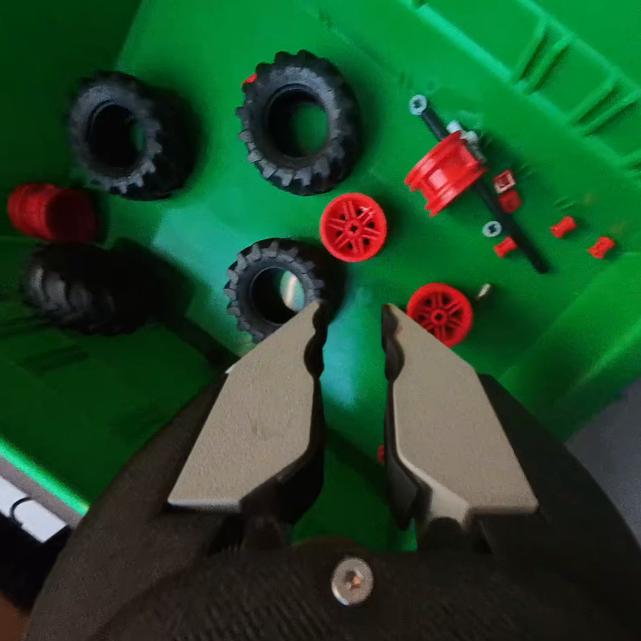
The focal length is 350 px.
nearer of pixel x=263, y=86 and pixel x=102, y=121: pixel x=263, y=86
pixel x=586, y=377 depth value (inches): 4.9
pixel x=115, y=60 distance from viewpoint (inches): 7.8
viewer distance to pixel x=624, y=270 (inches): 5.6
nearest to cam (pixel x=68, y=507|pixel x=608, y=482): pixel x=608, y=482
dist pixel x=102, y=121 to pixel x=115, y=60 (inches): 1.4
